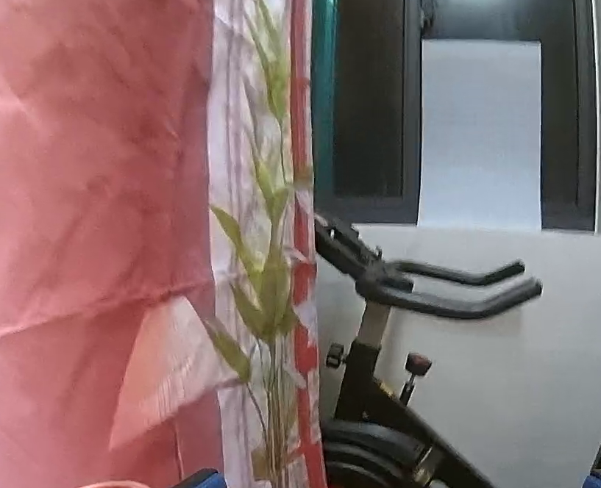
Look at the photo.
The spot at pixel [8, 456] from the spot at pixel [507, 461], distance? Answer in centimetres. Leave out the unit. 129.4
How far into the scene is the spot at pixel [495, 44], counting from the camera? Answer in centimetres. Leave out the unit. 143.2
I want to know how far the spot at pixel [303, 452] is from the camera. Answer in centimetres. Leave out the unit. 95.2
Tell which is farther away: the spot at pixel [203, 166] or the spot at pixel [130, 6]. spot at pixel [203, 166]
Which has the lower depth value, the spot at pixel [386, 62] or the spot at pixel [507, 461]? spot at pixel [507, 461]
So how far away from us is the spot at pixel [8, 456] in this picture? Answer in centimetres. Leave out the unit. 34.0
